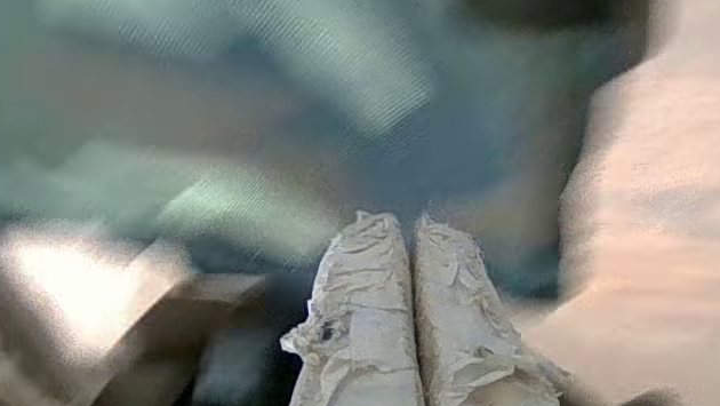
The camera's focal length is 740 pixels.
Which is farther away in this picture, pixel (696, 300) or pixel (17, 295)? pixel (17, 295)
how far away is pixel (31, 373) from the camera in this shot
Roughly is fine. around 879 millimeters
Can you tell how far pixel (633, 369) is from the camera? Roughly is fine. around 566 millimeters
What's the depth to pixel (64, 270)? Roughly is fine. around 711 millimeters
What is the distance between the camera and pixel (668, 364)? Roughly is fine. around 552 millimeters
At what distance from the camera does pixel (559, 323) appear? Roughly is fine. around 556 millimeters
